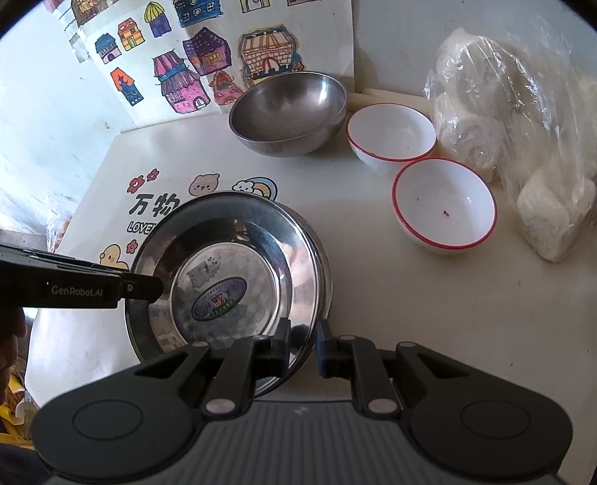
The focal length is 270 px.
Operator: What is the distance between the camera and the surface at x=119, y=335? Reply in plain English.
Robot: From where the picture was taken, the surface at x=119, y=335 is about 24.2 centimetres away.
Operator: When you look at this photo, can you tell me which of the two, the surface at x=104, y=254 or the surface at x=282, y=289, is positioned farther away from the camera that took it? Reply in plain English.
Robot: Of the two, the surface at x=104, y=254 and the surface at x=282, y=289, the farther is the surface at x=104, y=254.
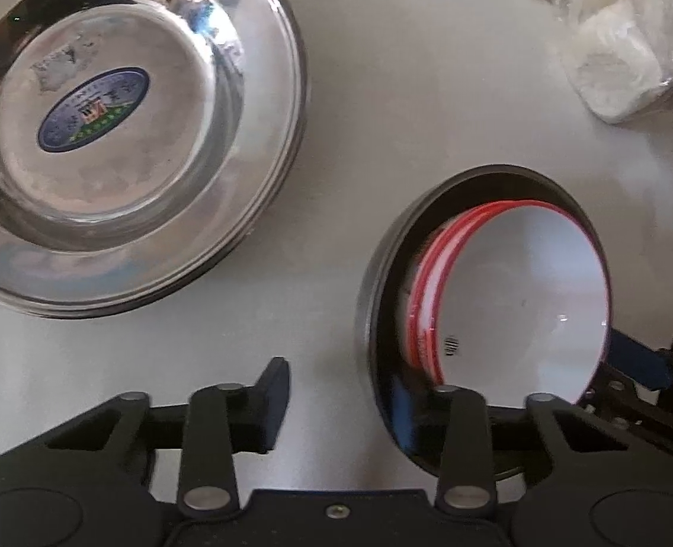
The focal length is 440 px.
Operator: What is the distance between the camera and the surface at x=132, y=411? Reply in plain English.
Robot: From where the picture was taken, the surface at x=132, y=411 is about 8.6 centimetres away.
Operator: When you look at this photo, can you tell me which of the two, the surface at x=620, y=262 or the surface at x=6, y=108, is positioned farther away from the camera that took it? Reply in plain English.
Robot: Of the two, the surface at x=620, y=262 and the surface at x=6, y=108, the farther is the surface at x=620, y=262.
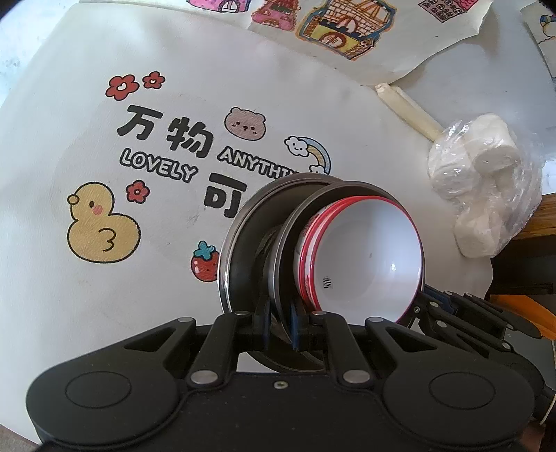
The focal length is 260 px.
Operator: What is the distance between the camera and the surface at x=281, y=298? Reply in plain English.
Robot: From where the picture was taken, the surface at x=281, y=298 is about 14.0 centimetres away.
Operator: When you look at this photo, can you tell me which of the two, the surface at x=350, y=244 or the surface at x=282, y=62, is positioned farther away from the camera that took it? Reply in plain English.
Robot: Of the two, the surface at x=350, y=244 and the surface at x=282, y=62, the farther is the surface at x=282, y=62.
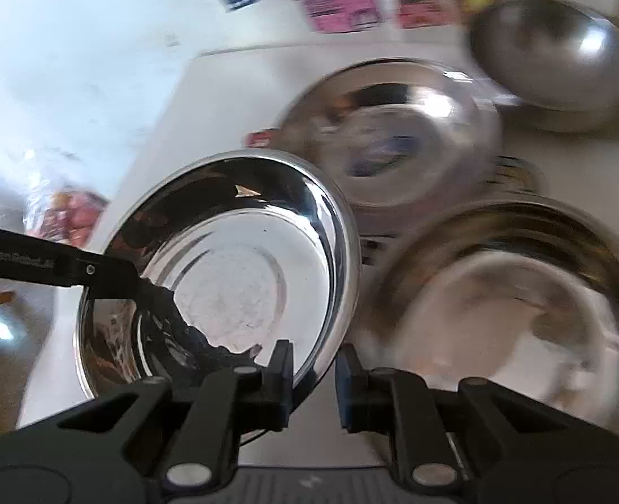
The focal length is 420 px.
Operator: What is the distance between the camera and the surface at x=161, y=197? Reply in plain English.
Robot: From where the picture was taken, the surface at x=161, y=197 is about 20.5 centimetres away.
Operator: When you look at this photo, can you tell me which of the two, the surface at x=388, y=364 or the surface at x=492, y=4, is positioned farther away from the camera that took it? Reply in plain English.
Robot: Of the two, the surface at x=388, y=364 and the surface at x=492, y=4, the farther is the surface at x=492, y=4.
